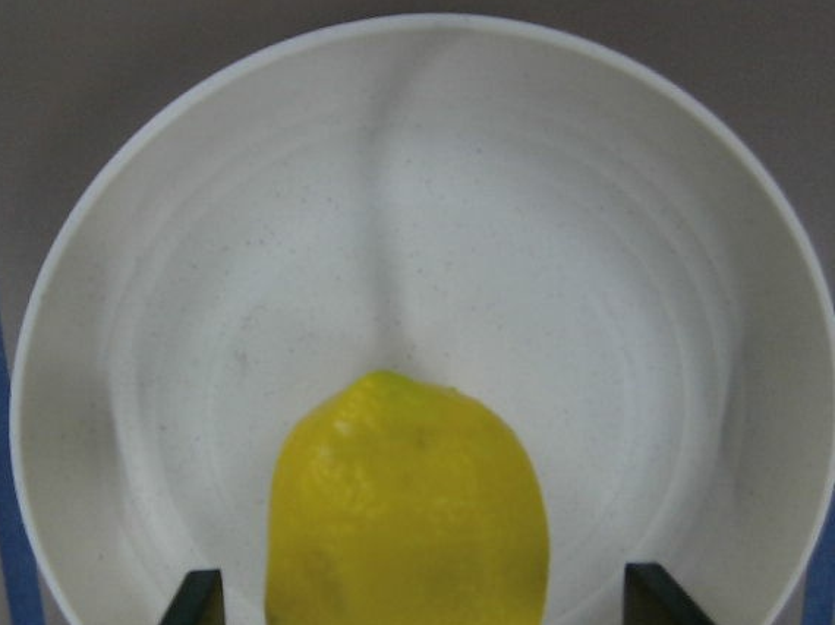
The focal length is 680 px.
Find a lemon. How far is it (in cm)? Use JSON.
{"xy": [406, 580], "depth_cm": 13.6}
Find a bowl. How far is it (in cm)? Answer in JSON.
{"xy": [478, 205], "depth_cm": 17.2}
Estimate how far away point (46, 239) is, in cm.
17.7
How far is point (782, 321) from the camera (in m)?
0.167
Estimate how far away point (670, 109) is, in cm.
15.1
